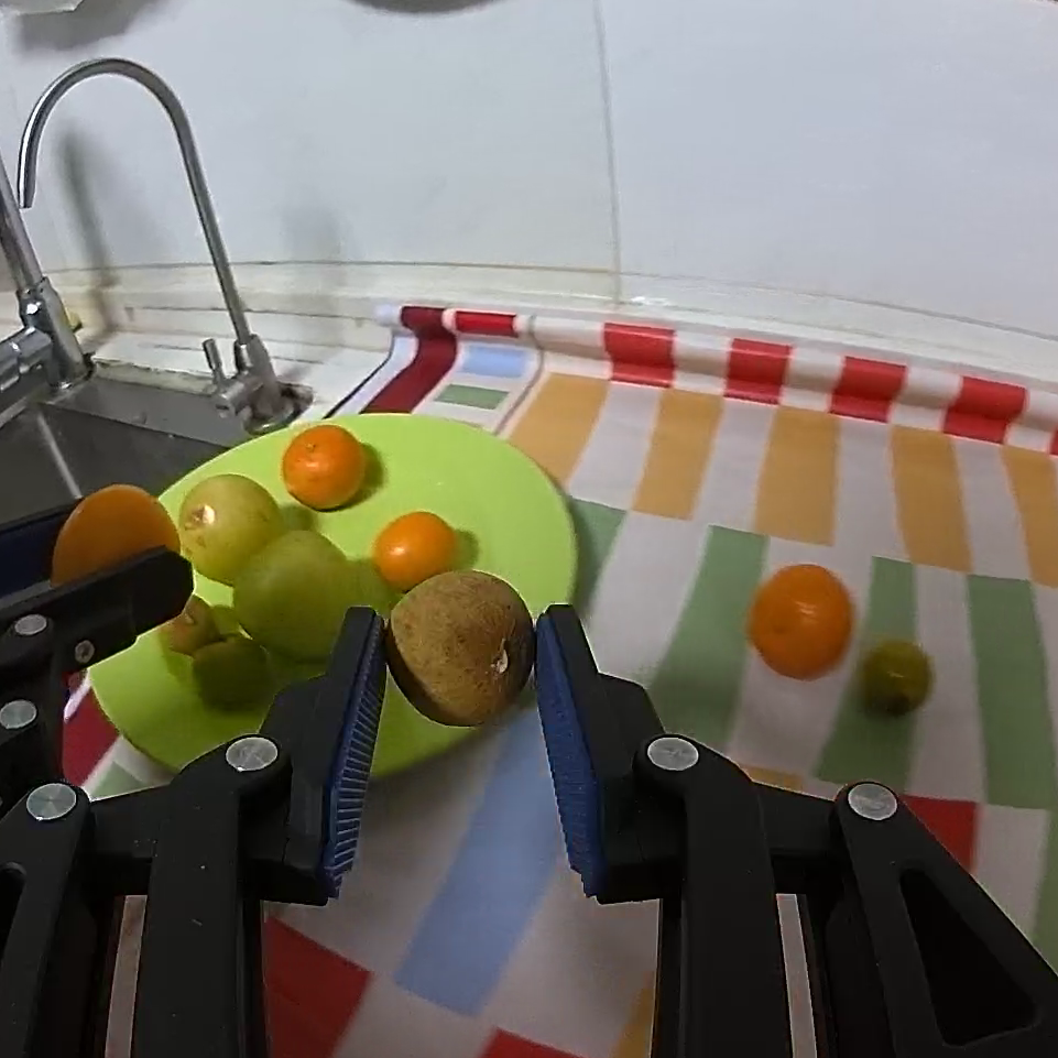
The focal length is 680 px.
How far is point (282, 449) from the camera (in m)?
0.36
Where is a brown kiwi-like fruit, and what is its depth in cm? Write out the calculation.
Pixel: (460, 661)
Edges: (460, 570), (460, 727)
Size in pixels = 727 - 570 = 157 px
Physical size ≈ 2.8 cm
Distance from the camera = focal length · physical size / size in pixels = 680 · 2.8 / 157 = 12.1 cm
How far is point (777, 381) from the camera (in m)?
0.35
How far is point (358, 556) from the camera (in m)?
0.31
